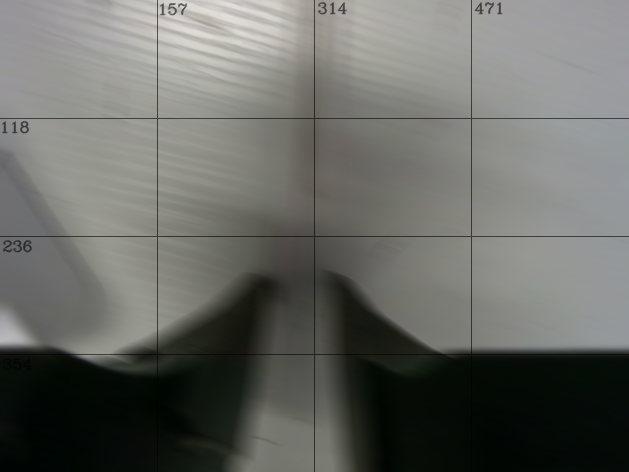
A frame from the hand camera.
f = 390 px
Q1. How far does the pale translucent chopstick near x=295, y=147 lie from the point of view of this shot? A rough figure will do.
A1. around 13 cm

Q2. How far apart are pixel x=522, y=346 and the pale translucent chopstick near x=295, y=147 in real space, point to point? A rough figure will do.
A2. around 13 cm

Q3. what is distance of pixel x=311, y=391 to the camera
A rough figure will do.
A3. around 17 cm

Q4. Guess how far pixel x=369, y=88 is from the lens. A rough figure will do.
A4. around 13 cm

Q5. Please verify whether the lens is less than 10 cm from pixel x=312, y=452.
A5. no

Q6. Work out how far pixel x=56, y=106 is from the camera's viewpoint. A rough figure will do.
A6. around 12 cm

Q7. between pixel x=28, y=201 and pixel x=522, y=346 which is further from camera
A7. pixel x=522, y=346

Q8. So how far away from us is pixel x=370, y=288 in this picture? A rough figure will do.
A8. around 16 cm

